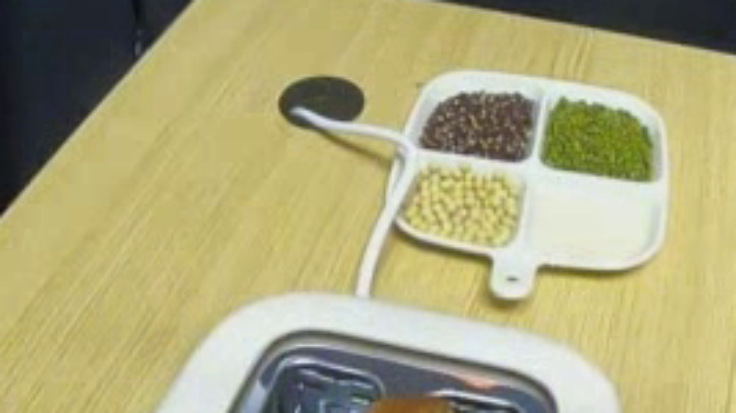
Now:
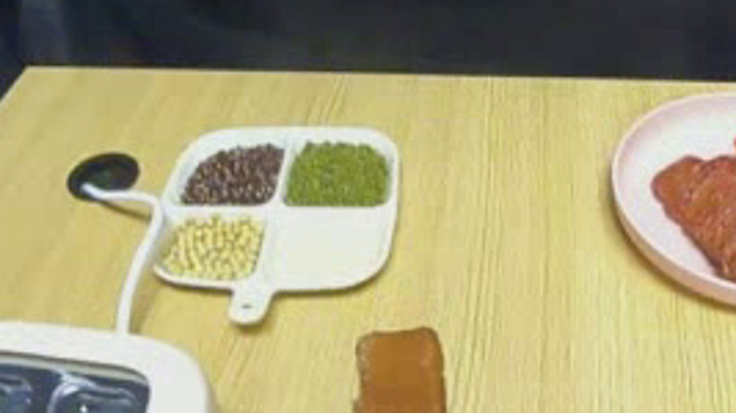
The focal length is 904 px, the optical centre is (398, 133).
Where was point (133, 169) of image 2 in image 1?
[358, 99]
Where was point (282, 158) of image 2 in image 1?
[535, 112]
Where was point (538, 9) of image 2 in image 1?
out of view
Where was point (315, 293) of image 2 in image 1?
[580, 271]
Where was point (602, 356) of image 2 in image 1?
out of view
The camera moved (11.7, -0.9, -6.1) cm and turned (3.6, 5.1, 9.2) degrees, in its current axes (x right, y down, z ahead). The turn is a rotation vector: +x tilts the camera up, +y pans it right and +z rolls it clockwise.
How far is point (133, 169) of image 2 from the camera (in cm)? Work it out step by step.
Same point in image 1: (358, 99)
Lens distortion: too large to triangulate
Estimated depth ≈ 64.4 cm
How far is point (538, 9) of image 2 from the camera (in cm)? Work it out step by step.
Same point in image 1: out of view, so can't triangulate
Estimated depth ≈ 80.9 cm
